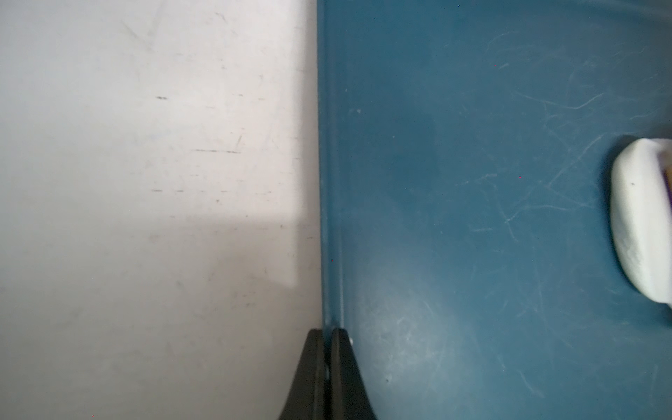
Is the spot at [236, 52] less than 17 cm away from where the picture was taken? yes
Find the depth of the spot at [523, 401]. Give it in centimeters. The spot at [523, 401] sits about 10.3 cm away.
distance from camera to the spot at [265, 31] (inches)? That's 3.9 in.
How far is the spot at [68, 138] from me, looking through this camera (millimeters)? I'd say 84 mm.
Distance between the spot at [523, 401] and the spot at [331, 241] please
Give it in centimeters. I get 10.8 cm.
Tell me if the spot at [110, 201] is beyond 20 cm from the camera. no
